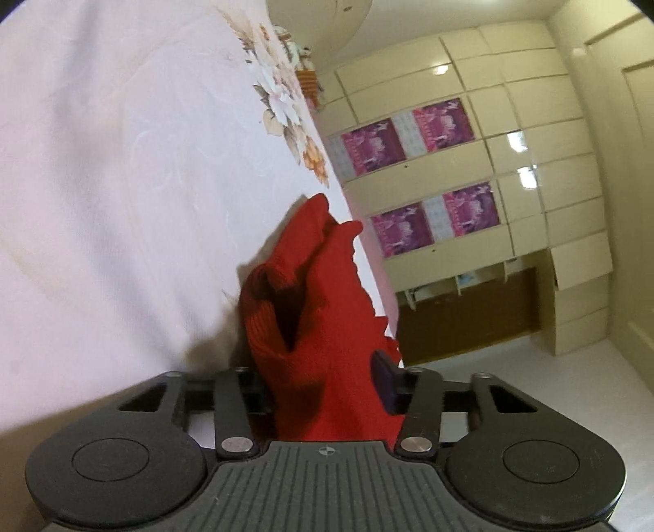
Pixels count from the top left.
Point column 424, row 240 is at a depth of 2.56 m.
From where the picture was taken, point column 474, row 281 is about 3.00 m away.
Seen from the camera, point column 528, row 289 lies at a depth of 2.90 m.
